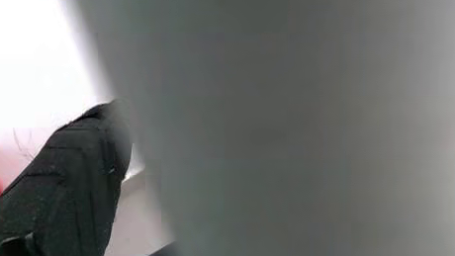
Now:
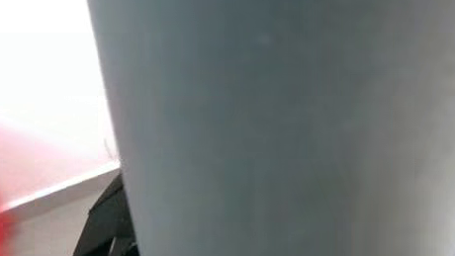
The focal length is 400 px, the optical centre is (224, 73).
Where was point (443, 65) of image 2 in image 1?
out of view
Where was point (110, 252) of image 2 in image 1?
on the gripper
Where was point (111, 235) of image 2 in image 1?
on the gripper
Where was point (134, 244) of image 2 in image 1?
on the gripper
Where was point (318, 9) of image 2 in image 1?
out of view
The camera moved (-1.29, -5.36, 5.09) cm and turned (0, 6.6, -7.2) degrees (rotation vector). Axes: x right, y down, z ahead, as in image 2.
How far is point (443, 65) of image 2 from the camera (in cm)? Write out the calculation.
Same point in image 1: out of view, so can't triangulate
Depth ≈ 4.4 cm
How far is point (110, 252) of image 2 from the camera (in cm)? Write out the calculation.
Same point in image 1: it moves with the camera, so can't triangulate
Depth ≈ 6.5 cm
